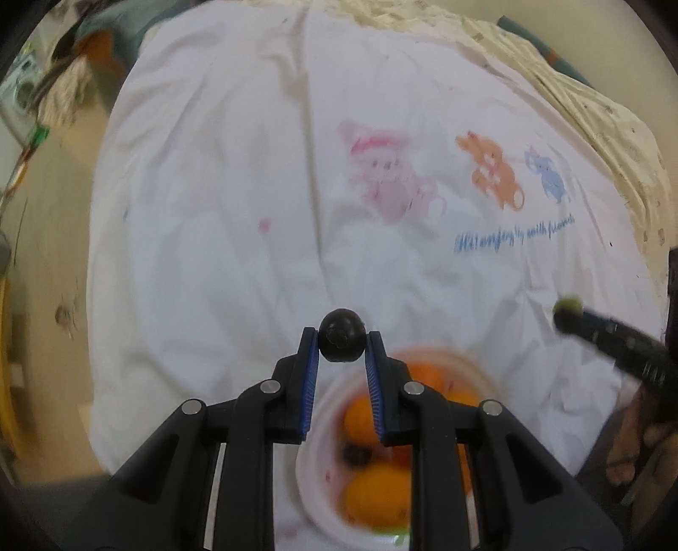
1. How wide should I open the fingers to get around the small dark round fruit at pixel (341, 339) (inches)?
Close to 0.9 inches.
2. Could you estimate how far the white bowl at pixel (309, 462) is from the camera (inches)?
Its depth is about 6.1 inches.
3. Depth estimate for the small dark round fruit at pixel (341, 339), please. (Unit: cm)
Close to 11.7 centimetres.
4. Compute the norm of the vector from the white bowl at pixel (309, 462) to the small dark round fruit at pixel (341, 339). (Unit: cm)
11.8 centimetres
